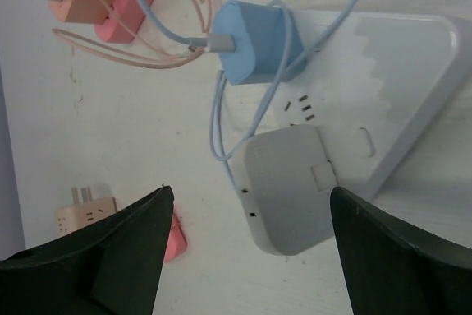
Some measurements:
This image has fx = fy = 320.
Operator: Along the gripper's pointing direction, would the white triangular socket strip located at column 396, row 77 lie beyond a 85 mm advance?
Robot: No.
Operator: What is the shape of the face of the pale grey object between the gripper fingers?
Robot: It is roughly square with rounded corners.
Operator: Please report the left/right offset of the light grey plug located at column 289, row 187 from the gripper. (in mm) Answer in a sentence.
Robot: The off-center distance of the light grey plug located at column 289, row 187 from the gripper centerline is 20 mm right.
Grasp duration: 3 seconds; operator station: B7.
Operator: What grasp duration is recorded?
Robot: The recorded grasp duration is 3 seconds.
Operator: So how far away from us is the light grey plug located at column 289, row 187 in this picture in mm? Answer in a sentence.
Robot: The light grey plug located at column 289, row 187 has a depth from the camera of 169 mm.
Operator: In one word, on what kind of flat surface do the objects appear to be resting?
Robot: Tabletop
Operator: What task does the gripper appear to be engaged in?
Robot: Handling plugs and cables
Operator: Measured only along the gripper's pointing direction, how far away from the fingertips is the blue plug located at column 252, row 40 in mm? Answer in a sentence.
Robot: Moving straight along its axis, the tool tip reaches the level of the blue plug located at column 252, row 40 after 69 mm.
